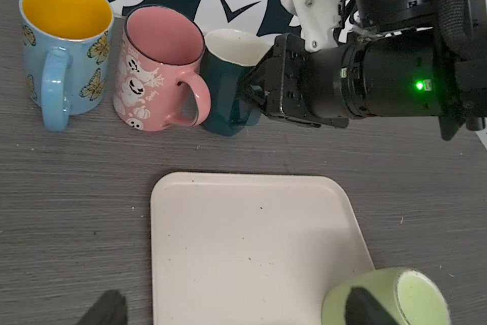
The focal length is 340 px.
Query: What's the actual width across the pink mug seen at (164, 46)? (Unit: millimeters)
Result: Approx. 90mm
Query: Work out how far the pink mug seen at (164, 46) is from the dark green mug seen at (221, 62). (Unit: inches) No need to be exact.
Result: Approx. 3in
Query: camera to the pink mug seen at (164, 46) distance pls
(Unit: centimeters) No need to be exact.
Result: Approx. 40cm
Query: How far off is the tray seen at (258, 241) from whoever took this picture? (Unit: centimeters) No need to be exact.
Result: Approx. 39cm
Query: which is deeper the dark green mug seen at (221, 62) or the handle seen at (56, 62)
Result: The dark green mug
